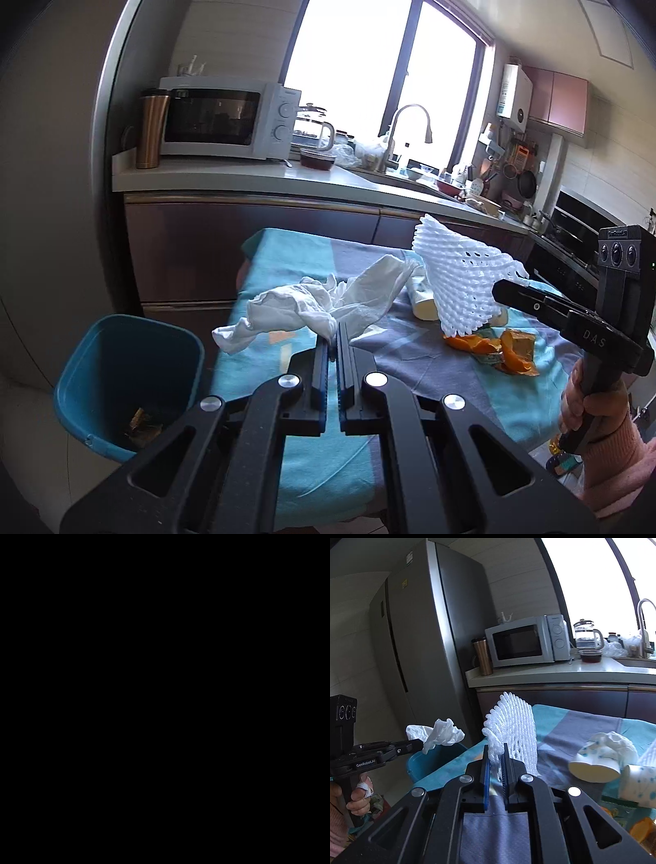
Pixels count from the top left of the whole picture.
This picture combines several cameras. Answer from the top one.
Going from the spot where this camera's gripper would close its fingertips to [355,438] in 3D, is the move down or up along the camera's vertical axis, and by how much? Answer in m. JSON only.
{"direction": "down", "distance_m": 0.111}

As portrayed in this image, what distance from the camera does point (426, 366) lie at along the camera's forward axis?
270mm

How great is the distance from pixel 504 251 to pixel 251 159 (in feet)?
4.953

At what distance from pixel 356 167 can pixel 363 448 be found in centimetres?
114.0

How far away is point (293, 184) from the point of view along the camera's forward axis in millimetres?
603

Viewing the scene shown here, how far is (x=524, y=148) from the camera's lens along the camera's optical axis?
5.068 feet

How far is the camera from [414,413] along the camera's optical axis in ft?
0.212

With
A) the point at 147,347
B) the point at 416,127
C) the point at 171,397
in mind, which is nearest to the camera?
the point at 147,347

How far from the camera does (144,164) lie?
45.7 centimetres

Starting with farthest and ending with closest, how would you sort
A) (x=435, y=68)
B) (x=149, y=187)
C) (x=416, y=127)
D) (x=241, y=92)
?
(x=435, y=68) → (x=416, y=127) → (x=241, y=92) → (x=149, y=187)

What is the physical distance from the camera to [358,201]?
70.8 centimetres

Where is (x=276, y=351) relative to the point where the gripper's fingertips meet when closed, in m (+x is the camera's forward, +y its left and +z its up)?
(0.112, 0.055, -0.051)

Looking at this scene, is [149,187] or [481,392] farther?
[149,187]

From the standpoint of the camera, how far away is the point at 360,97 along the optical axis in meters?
1.173

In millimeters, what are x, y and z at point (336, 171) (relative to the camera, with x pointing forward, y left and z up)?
(890, -23, 352)

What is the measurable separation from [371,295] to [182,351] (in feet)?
0.948

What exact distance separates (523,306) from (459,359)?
16.9cm

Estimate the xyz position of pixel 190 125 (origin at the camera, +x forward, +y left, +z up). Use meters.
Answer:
(0.571, 0.405, 0.408)

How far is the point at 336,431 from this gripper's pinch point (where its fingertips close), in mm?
116

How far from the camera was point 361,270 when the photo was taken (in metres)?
0.437

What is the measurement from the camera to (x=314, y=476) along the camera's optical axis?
14.1 cm

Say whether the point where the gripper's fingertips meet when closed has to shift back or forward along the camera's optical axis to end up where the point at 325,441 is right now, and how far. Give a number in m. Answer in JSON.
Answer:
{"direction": "forward", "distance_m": 0.041}

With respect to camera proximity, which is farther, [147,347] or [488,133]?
[488,133]

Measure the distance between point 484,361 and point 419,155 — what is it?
1571mm

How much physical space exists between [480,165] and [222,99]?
5.723 feet

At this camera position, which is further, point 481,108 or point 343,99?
point 481,108

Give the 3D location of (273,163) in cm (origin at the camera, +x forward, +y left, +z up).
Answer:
(76.3, 18.5, 33.7)
